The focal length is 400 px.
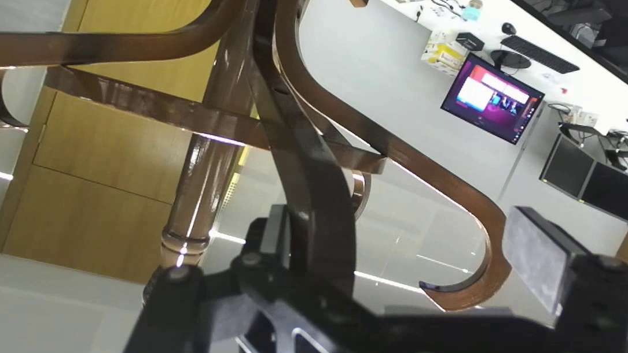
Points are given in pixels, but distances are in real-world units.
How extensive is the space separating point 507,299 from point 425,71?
6.744 feet

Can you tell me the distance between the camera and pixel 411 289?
308.6 centimetres

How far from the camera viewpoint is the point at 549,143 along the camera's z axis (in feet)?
10.338

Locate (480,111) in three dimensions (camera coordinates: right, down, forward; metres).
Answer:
(1.041, -0.410, 2.464)

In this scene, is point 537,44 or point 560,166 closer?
point 537,44

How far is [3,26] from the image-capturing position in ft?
6.383

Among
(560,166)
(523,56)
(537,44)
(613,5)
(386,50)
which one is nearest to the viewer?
(613,5)

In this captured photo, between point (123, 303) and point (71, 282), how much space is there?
0.300 meters

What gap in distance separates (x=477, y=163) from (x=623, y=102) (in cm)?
94.8

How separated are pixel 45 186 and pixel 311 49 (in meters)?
1.662

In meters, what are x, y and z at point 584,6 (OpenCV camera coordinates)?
(1.048, -0.661, 1.511)

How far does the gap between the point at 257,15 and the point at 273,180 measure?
87.77 inches

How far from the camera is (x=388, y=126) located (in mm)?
2707

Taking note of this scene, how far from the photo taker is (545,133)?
122.58 inches

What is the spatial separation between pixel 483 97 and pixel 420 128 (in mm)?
479

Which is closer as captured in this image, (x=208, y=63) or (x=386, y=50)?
(x=208, y=63)

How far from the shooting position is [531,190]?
3204 mm

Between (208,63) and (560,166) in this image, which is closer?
(208,63)

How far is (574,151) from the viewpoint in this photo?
2.916 metres

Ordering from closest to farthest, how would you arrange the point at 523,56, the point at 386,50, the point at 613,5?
the point at 613,5 < the point at 523,56 < the point at 386,50

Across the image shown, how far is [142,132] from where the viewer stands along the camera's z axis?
2172 millimetres

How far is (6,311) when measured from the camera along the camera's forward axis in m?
1.154

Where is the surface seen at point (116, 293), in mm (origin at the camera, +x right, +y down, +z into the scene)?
(-1075, 641, 2183)
